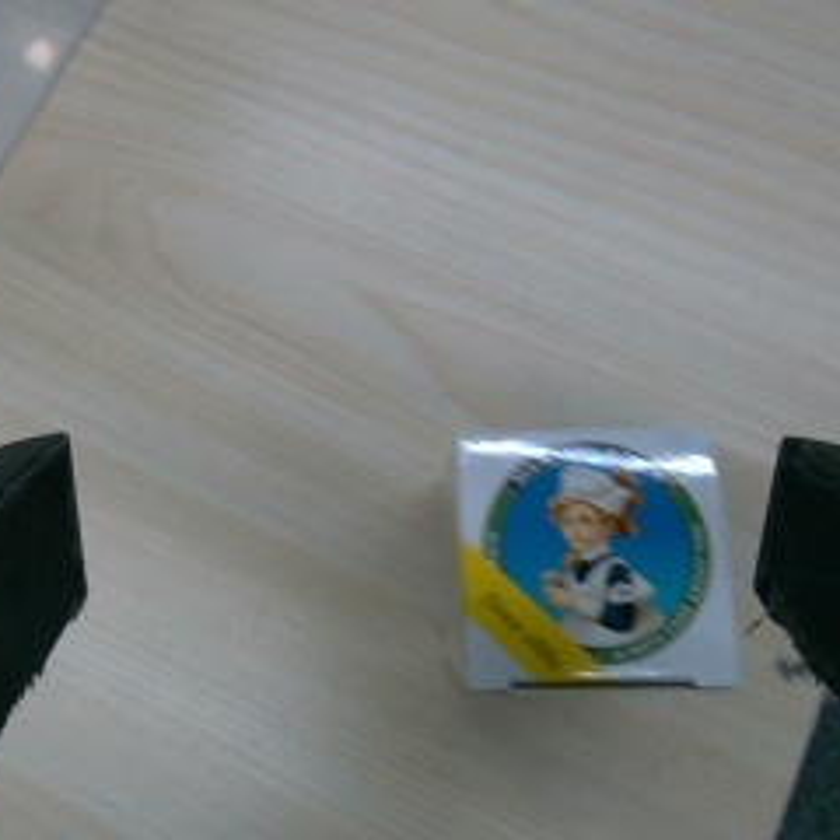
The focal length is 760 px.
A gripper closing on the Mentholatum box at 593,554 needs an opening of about 5 cm.
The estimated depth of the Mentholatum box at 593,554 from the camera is 13 cm.
